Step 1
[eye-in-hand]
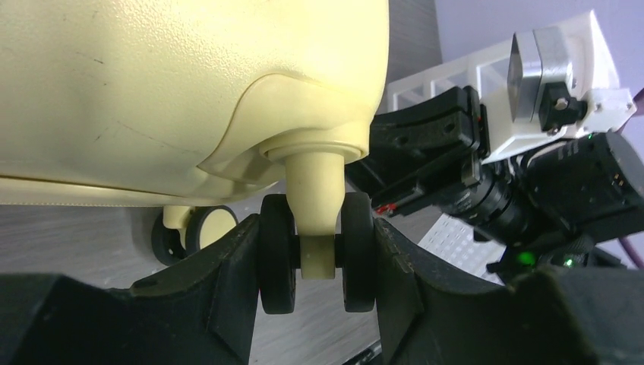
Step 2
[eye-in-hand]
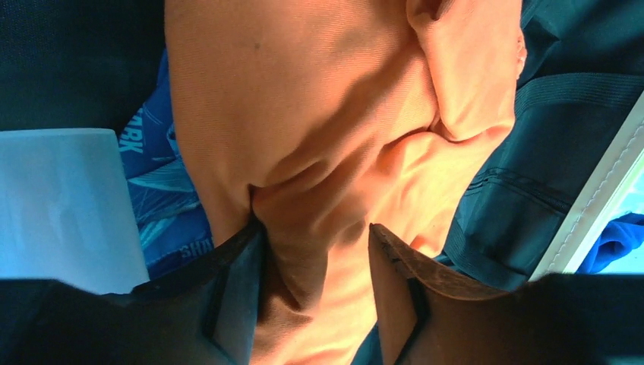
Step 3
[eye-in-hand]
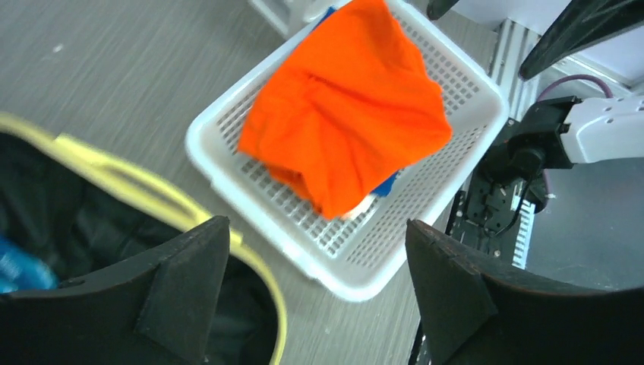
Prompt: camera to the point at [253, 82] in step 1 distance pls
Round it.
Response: Approximately 4 in

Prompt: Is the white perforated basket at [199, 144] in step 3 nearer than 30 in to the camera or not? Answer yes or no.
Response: Yes

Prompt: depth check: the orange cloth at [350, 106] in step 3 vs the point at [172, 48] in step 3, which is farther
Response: The point at [172, 48] in step 3

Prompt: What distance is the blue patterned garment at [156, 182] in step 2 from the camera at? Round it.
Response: Approximately 5 in

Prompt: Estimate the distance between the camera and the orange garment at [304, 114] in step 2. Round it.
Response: Approximately 4 in

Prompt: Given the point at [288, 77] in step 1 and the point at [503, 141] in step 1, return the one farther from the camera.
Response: The point at [503, 141] in step 1

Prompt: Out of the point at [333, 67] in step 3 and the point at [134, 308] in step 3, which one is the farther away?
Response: The point at [333, 67] in step 3

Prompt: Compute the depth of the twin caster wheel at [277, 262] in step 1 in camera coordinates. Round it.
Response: Approximately 5 in

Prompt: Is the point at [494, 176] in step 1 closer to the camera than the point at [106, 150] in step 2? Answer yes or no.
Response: No

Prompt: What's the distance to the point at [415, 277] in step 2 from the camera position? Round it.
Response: Approximately 3 in

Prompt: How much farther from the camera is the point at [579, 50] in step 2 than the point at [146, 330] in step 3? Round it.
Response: 6 in

